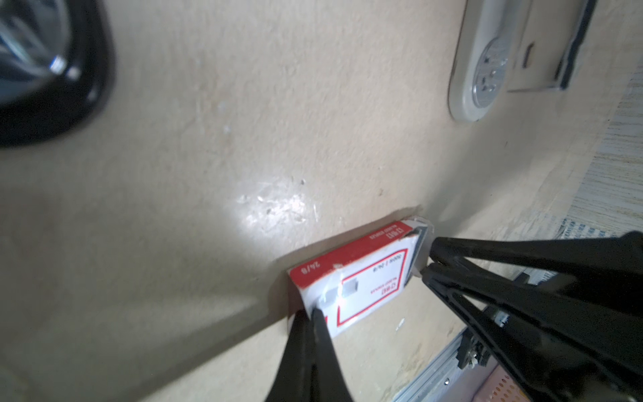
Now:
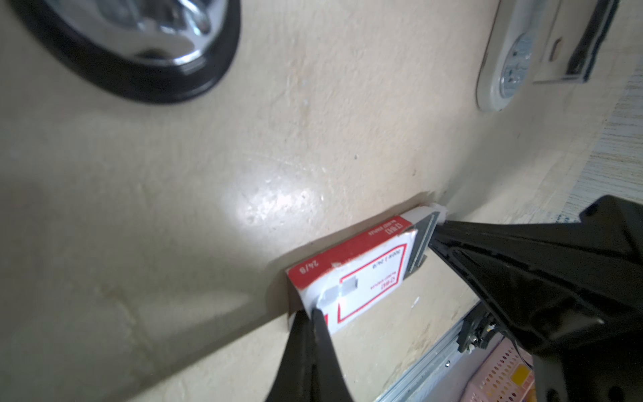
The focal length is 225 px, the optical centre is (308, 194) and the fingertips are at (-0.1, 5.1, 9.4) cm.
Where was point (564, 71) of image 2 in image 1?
[540, 78]
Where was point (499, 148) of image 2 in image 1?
[483, 159]
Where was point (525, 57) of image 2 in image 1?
[500, 63]
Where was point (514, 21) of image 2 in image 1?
[483, 25]
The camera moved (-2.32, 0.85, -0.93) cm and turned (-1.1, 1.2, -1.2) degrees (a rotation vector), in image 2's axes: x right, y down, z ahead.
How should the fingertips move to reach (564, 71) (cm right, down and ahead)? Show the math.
Match in image 1: (540, 78)
Lens distortion: small
With the camera's turn undone = (540, 78) rotated by (1.1, -1.2, 1.2) degrees = (535, 80)
Parallax in x = 535 - 564 = -29 px
Pixels from centre = 535 - 308 = 227 px
Depth = (focal length × move right - pixels from centre × move ahead) / parallax = (225 × (-2.32) - 227 × (-0.93)) / (-29) = (-522 - (-211.11)) / (-29) = -310.89 / (-29) = 10.7 cm
Right of the camera ≈ 12.2 cm
Down from the camera ≈ -5.4 cm
From the fingertips = (right, down, depth) - fingertips = (12.2, -5.4, 10.7) - (-0.1, 5.1, 9.4) = (12.3, -10.5, 1.3) cm
Would closing now pinch that exact spot? no
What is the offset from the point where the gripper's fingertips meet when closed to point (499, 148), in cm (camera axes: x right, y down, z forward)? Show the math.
Match in image 1: (483, 159)
Lens distortion: small
With the camera's turn undone = (483, 159) rotated by (1.1, -1.2, 1.2) degrees = (477, 159)
Parallax in x = 477 - 499 = -22 px
Pixels from centre = 477 - 308 = 169 px
Depth = (focal length × move right - pixels from centre × move ahead) / parallax = (225 × (-2.32) - 169 × (-0.93)) / (-22) = (-522 - (-157.17)) / (-22) = -364.83 / (-22) = 16.6 cm
Right of the camera ≈ 14.1 cm
Down from the camera ≈ -3.1 cm
From the fingertips = (right, down, depth) - fingertips = (14.1, -3.1, 16.6) - (-0.1, 5.1, 9.4) = (14.2, -8.2, 7.2) cm
Would closing now pinch that exact spot? no
